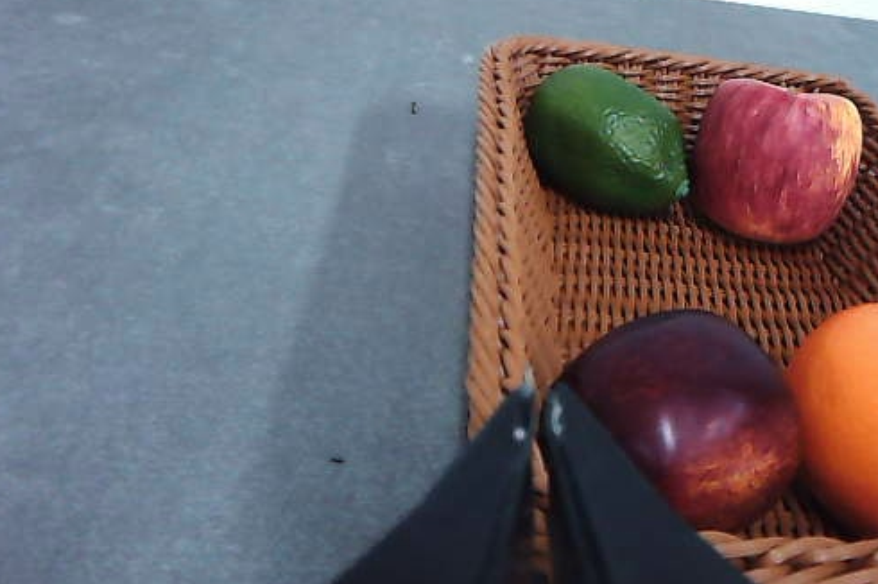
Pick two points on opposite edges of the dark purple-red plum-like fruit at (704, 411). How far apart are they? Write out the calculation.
Actual size ≈ 5.7 cm
Edges: (630, 324), (777, 497)
Size in the image = √((777 − 630)² + (497 − 324)²) = 227 px
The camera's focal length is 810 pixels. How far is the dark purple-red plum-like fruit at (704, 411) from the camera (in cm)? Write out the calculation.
Distance from the camera = focal length × actual size ÷ size in the image = 810 × 5.7 ÷ 227 = 20.3 cm
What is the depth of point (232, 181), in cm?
37.3
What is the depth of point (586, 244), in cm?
35.4
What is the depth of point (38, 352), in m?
0.271
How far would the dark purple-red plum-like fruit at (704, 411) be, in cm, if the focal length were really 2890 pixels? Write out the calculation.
Distance from the camera = focal length × actual size ÷ size in the image = 2890 × 5.7 ÷ 227 = 72.6 cm
